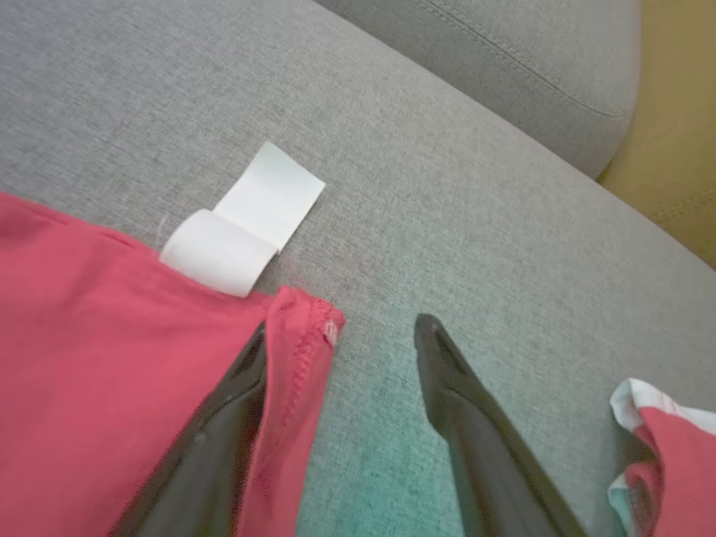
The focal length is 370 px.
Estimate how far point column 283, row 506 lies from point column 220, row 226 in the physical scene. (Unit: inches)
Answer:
3.1
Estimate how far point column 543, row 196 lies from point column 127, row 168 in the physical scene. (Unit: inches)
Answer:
7.4
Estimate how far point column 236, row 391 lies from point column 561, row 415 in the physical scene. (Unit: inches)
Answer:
5.0
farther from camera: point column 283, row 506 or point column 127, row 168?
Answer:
point column 127, row 168
